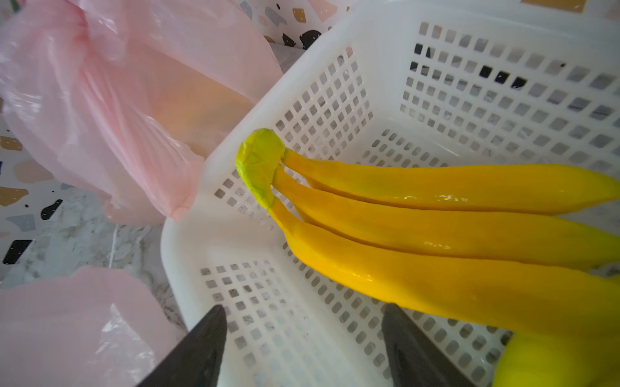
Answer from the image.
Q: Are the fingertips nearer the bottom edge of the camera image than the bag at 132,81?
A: Yes
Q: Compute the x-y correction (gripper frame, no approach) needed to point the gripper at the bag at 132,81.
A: Left 13.1 cm, up 8.5 cm
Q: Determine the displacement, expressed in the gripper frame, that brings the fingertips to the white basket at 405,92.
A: Right 10.0 cm, up 7.4 cm, forward 17.8 cm
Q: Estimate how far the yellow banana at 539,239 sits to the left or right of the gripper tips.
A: Right 13.1 cm
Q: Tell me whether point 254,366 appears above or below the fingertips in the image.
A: Below
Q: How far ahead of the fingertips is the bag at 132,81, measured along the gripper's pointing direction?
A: Approx. 11.6 cm
